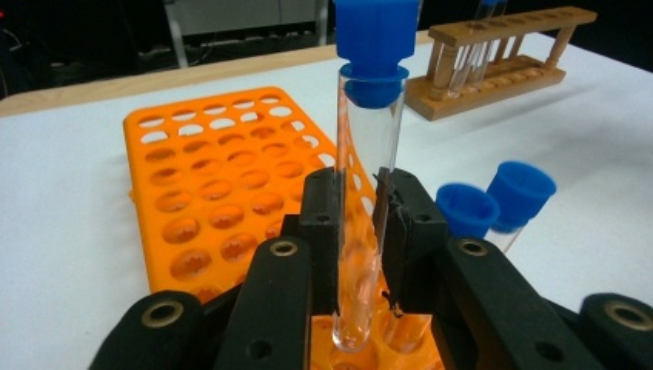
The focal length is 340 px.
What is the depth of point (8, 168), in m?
0.262
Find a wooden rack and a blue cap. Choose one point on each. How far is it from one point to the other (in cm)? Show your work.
Wooden rack: at (518, 74), depth ≈ 42.3 cm
Blue cap: at (468, 207), depth ≈ 7.8 cm
Gap in the image plane ≈ 25.6 cm
Depth gap = 42.3 - 7.8 = 34.5 cm
Distance = √(gap in the image plane² + depth gap²) = √(25.6² + 34.5²) = 43.0 cm
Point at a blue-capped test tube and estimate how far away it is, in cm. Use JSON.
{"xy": [378, 22], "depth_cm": 5.3}
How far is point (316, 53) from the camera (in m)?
0.532
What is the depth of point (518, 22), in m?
0.345
